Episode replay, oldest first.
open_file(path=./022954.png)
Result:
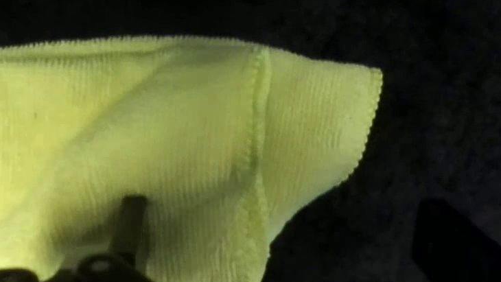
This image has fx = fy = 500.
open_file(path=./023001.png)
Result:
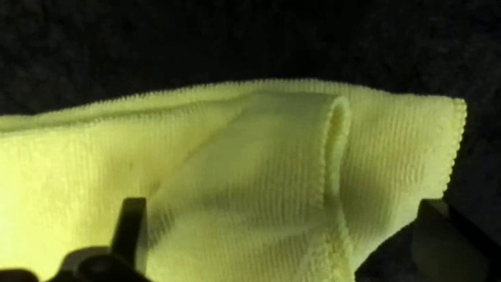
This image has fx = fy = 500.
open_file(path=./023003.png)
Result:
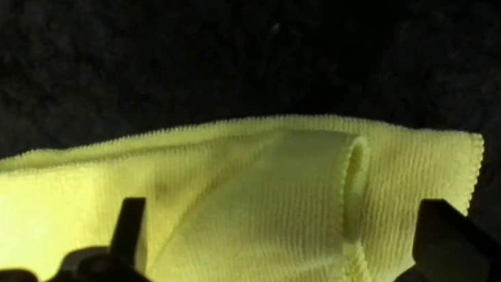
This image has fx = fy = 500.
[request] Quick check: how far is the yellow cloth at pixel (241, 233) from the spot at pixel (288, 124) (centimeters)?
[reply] ~4.7 cm
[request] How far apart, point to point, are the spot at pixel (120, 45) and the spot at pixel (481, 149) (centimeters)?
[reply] 14.0 cm or so.
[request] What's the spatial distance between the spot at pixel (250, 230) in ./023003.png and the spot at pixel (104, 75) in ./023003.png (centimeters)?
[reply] roughly 8.2 cm
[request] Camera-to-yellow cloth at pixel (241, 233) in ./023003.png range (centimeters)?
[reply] Close to 17.1 cm.
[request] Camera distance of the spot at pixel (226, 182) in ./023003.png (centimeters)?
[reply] 18.2 cm.
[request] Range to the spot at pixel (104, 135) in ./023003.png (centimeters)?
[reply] The spot at pixel (104, 135) in ./023003.png sits about 19.6 cm away.
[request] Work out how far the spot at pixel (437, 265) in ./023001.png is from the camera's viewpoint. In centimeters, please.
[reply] 15.5 cm from the camera.
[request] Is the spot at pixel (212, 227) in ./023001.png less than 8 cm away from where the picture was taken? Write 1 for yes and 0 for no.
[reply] 0
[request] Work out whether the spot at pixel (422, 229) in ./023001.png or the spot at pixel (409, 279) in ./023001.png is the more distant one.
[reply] Probably the spot at pixel (409, 279) in ./023001.png.
